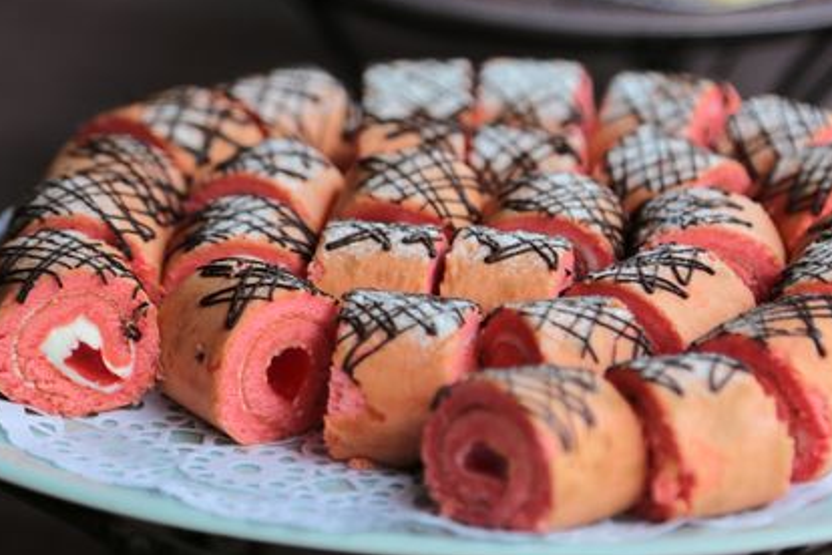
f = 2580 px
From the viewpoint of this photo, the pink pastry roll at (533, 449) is 67.0 centimetres away.
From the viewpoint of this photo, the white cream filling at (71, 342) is 75.4 centimetres away.
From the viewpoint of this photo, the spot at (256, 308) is 73.7 centimetres away.
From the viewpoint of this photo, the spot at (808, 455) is 70.5 centimetres away.
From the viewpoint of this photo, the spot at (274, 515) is 68.2 centimetres away.
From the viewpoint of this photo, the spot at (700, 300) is 74.8 centimetres away.
